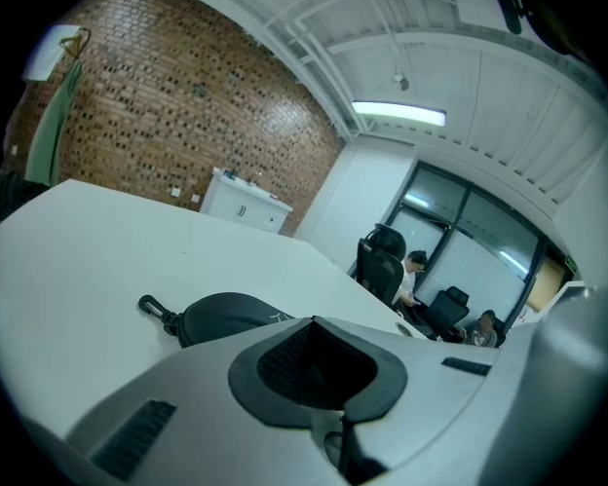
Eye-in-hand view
**I wonder if pixel column 418, row 215 is further away from the camera than pixel column 438, row 265.**
yes

**pixel column 185, row 189 vs pixel column 403, row 156, which is further away**
pixel column 403, row 156

**Could you estimate how far pixel column 417, row 145 is from the camera?**
1.66m

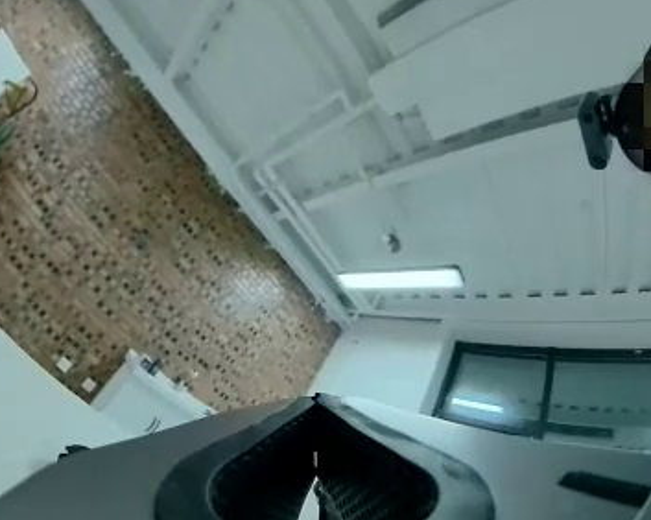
**I wonder if pixel column 465, row 266 is further away from the camera than pixel column 371, row 139.**
yes

**pixel column 450, row 227 vs pixel column 476, row 133, which is further away**
pixel column 450, row 227

**Could you estimate how far pixel column 117, row 190 is from the camera?**
1.84m

